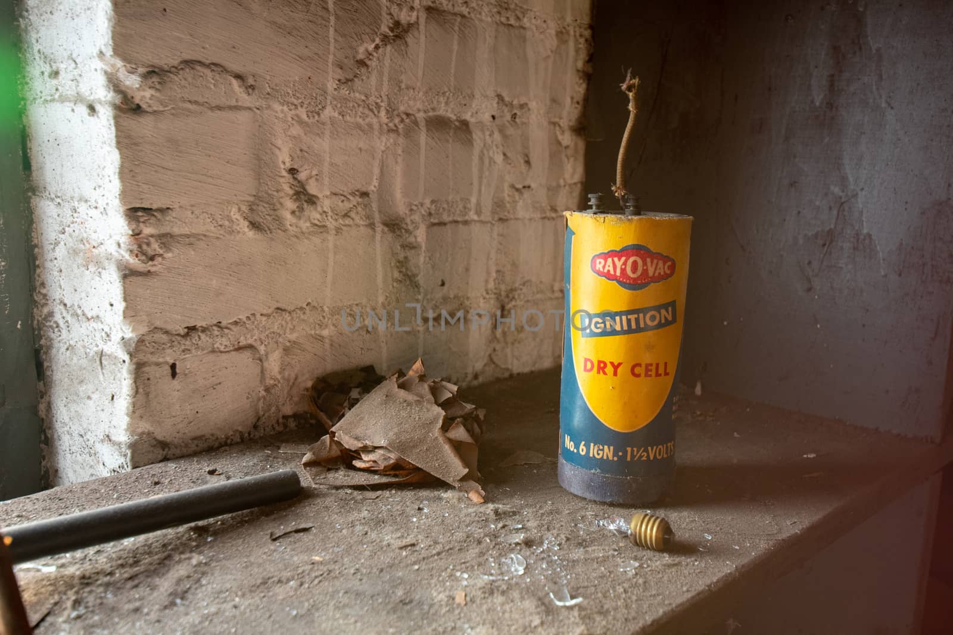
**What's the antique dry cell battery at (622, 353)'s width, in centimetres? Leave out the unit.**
6

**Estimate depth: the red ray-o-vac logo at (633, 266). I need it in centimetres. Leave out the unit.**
52

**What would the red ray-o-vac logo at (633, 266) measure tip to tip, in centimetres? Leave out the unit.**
4

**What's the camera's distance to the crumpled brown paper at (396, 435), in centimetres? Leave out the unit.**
57

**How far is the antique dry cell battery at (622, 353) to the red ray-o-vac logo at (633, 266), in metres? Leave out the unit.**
0.05

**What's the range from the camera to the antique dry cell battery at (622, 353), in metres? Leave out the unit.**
0.53

